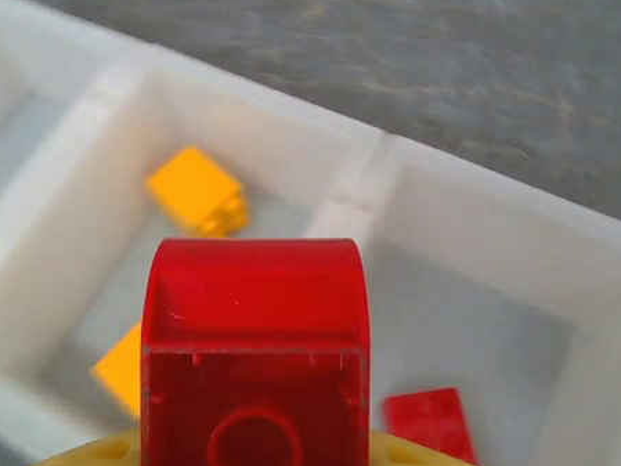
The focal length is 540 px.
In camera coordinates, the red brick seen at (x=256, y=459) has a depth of 2.8 inches.
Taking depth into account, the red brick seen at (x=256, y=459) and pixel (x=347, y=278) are 1.1 inches apart.
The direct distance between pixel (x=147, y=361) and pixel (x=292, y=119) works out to 6.7 inches.
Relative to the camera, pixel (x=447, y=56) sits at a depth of 13.5 inches.
